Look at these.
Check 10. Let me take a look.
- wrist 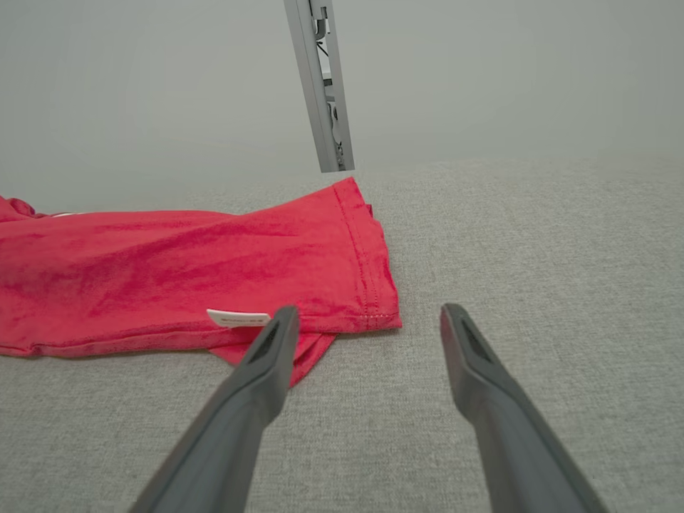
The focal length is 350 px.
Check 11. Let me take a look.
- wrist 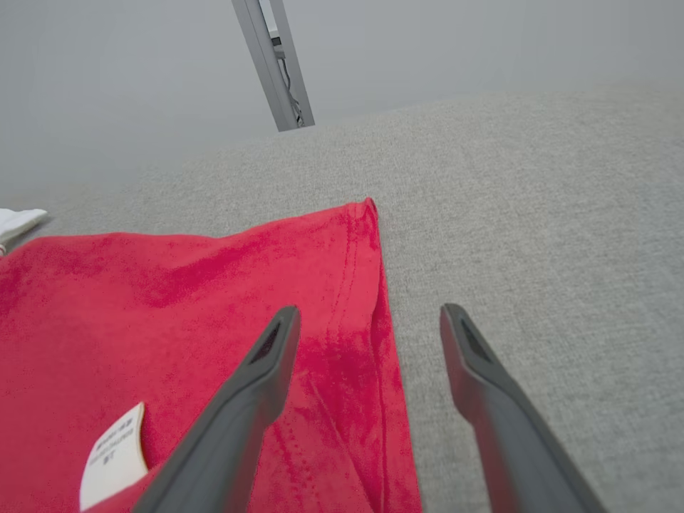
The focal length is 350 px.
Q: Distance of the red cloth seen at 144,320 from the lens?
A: 0.163 meters
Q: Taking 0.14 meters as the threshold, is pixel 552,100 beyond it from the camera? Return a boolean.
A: True
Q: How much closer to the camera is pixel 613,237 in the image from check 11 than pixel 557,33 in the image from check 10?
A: 0.341 meters
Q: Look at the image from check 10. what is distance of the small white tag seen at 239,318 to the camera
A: 0.169 meters
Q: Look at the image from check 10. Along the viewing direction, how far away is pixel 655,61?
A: 0.502 meters
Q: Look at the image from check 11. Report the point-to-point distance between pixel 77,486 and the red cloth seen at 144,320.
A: 0.066 meters
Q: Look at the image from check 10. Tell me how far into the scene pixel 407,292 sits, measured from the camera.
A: 0.204 meters
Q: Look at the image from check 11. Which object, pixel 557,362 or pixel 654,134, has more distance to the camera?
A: Pixel 654,134
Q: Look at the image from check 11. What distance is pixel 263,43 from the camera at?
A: 0.523 meters
